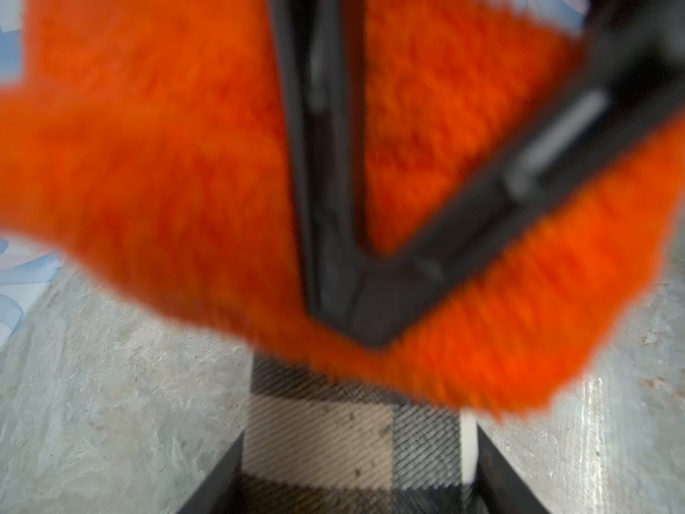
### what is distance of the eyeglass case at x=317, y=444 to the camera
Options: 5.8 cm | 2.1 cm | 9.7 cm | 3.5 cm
5.8 cm

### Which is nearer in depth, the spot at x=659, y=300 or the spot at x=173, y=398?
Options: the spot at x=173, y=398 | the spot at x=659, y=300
the spot at x=659, y=300

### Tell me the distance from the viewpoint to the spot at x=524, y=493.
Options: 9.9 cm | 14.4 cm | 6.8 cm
6.8 cm

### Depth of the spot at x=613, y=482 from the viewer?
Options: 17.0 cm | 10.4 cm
17.0 cm

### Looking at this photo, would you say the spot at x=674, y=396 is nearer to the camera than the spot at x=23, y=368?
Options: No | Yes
Yes

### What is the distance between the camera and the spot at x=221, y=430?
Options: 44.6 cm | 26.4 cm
26.4 cm

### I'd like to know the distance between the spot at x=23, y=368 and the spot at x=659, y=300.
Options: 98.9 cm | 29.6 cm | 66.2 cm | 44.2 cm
66.2 cm

